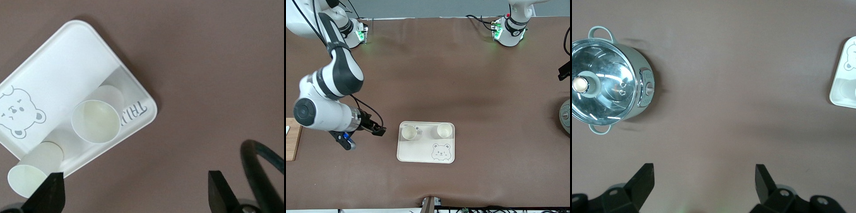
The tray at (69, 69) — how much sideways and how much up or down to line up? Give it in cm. Left by 12.9cm, then up by 5.8cm.
